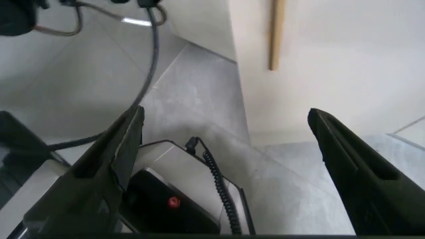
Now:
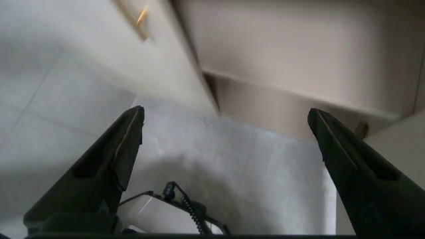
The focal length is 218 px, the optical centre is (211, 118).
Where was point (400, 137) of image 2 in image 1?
out of view
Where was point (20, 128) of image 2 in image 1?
[82, 36]
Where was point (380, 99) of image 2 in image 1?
out of view
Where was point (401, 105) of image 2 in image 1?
out of view
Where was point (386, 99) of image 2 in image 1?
out of view
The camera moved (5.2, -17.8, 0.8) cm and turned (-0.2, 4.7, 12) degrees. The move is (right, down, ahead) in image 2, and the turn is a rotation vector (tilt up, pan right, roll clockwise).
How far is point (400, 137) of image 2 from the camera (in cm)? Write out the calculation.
Same point in image 1: out of view, so can't triangulate
Depth by eye ~ 34.5 cm
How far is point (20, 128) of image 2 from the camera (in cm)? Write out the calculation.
Same point in image 1: (82, 36)
Lens distortion: small
Corrected for the turn = (82, 36) rotated by (0.2, -4.7, -12) degrees = (41, 63)
Parallax in y = 63 - 128 = -65 px
Pixels from centre = 63 - 118 = -55 px
Depth = (focal length * move down - pixels from centre * move ahead) / parallax = (218 * (-17.8) - (-55) * 0.8) / (-65) = (-3880.4 - (-44)) / (-65) = -3836.4 / (-65) = 59.0 cm
